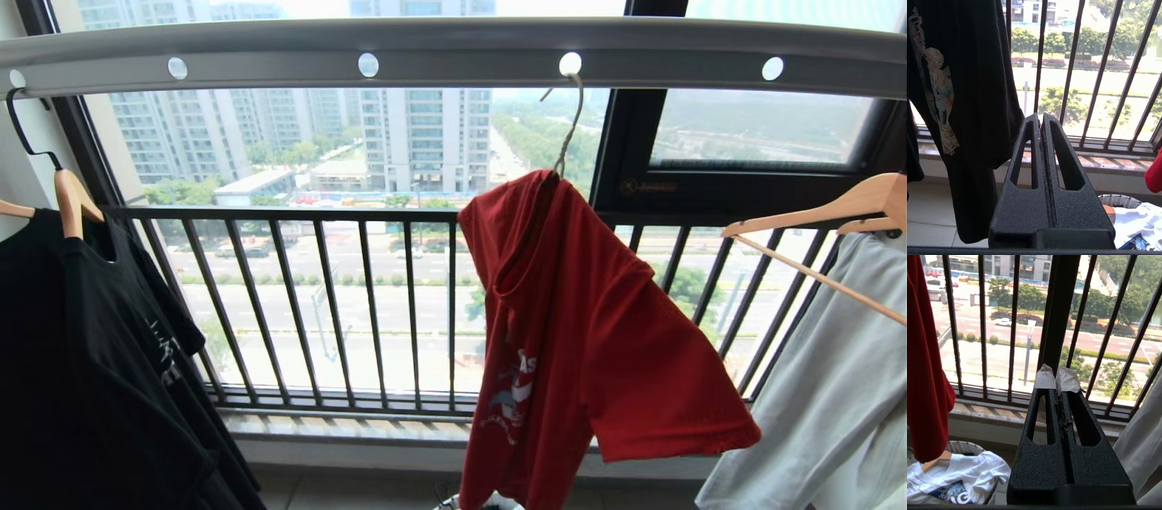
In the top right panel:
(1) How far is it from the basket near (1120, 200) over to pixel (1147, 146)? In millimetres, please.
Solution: 440
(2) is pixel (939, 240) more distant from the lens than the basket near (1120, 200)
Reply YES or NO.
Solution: YES
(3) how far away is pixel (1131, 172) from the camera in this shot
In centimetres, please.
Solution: 124.4
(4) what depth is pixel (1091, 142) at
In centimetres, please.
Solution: 125.6
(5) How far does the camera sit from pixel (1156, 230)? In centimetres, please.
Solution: 86.7
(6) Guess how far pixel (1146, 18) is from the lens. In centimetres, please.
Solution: 90.0
